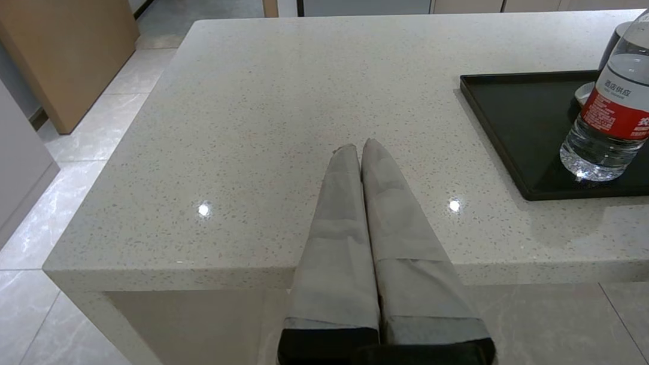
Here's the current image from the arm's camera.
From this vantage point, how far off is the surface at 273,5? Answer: 213.9 centimeters
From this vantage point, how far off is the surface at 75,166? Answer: 162.2 centimeters
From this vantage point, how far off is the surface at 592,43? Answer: 67.7 centimeters
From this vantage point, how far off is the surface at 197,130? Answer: 50.4 centimeters
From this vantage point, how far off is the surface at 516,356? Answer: 104.5 centimeters
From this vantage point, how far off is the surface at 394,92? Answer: 57.4 centimeters
